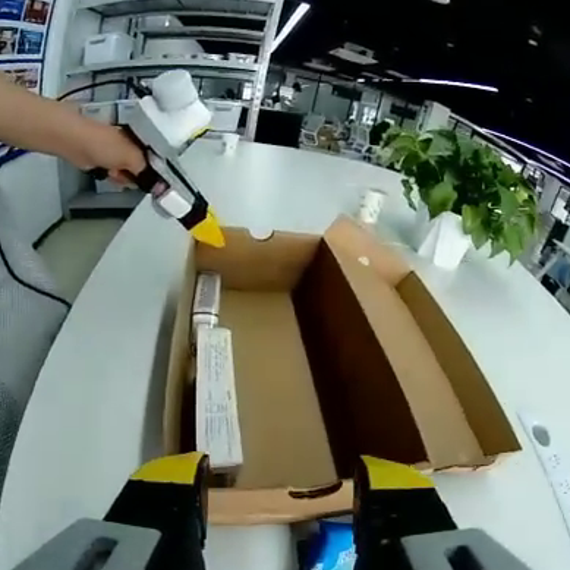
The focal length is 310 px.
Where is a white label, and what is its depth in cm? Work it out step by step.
Location: (216, 393)
Edges: (196, 400), (234, 396)
Span in pixels = √((234 − 196)² + (400 − 396)²) = 38 px
True span ≈ 2.5 cm
Distance = focal length × true span ÷ span in pixels = 310 × 2.5 ÷ 38 = 20.4 cm
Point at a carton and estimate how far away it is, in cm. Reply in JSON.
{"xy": [352, 367], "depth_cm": 26.3}
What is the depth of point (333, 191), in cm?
89.4
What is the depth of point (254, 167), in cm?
95.3
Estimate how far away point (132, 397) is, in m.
0.251
